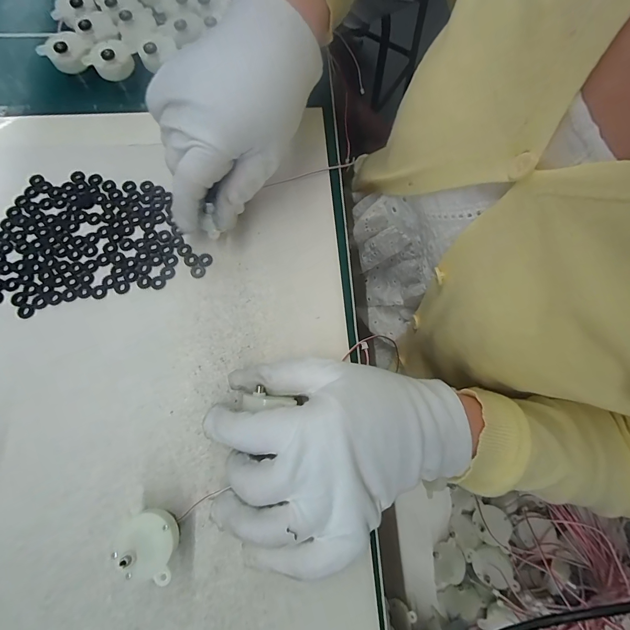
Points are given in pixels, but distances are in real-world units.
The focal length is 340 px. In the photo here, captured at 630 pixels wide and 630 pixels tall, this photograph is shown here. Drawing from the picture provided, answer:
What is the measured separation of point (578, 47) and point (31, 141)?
0.38 meters

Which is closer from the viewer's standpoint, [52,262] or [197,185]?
[197,185]

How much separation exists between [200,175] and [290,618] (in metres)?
0.27

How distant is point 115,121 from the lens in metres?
0.30

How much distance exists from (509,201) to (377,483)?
169 mm

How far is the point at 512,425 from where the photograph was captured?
218 mm

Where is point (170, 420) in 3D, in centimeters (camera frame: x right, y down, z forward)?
(-9.6, 7.0, 22.8)

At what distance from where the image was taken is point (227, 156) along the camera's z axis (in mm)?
213

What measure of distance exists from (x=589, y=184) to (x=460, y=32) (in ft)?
0.39

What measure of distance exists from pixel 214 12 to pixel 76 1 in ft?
0.39

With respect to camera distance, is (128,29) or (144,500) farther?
(128,29)

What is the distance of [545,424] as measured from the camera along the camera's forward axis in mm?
238

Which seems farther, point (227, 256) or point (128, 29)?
point (128, 29)

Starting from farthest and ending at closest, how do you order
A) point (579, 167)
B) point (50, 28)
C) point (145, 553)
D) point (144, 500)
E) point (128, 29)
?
point (50, 28) → point (128, 29) → point (144, 500) → point (145, 553) → point (579, 167)

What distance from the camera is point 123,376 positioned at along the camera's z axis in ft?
0.77

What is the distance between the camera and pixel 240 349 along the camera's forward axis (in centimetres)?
24.4

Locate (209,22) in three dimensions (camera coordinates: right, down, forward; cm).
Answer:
(-9.2, -25.5, 30.0)

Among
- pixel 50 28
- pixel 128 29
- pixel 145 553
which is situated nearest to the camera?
pixel 145 553

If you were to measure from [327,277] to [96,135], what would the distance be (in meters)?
0.23

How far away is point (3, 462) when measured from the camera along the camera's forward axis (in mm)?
214

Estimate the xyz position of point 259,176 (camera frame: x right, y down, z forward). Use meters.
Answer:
(-0.038, -0.096, 0.237)

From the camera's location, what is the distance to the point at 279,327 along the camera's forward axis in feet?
0.82

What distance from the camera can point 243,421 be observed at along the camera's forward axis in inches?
7.57
